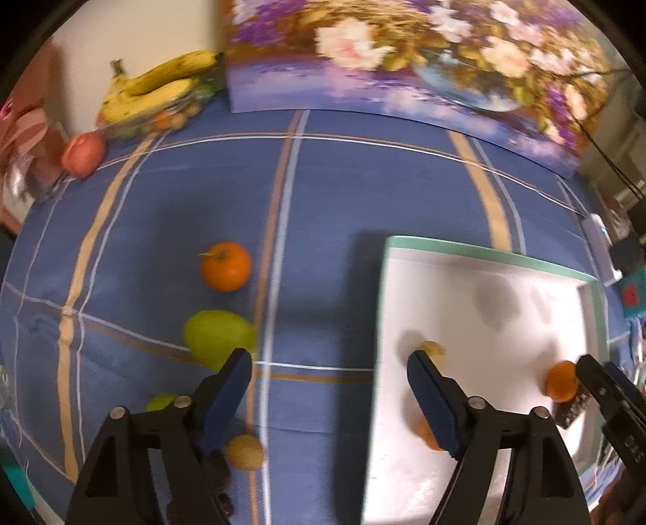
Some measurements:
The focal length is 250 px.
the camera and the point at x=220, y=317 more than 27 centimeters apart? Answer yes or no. no
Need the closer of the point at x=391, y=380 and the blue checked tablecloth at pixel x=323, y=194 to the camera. the point at x=391, y=380
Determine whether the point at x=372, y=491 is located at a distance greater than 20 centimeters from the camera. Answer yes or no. no
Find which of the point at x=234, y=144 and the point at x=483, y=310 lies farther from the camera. the point at x=234, y=144
